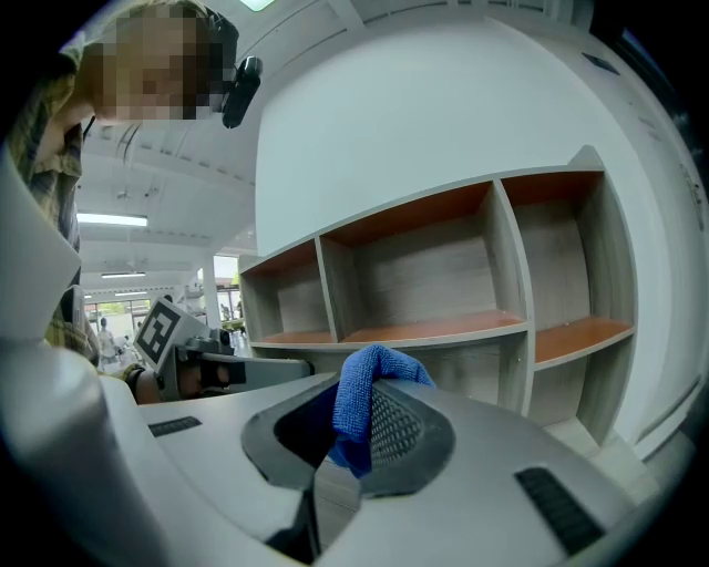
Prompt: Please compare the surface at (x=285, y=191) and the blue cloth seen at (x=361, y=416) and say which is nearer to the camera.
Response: the blue cloth seen at (x=361, y=416)

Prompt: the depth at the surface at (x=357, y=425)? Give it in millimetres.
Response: 77 mm

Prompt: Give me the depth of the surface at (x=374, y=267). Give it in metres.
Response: 0.406 m

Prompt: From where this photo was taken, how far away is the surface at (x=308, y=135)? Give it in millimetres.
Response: 503 mm

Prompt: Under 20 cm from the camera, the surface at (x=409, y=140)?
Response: no

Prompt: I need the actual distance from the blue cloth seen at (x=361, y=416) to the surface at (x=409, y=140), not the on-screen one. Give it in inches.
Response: 21.7 in

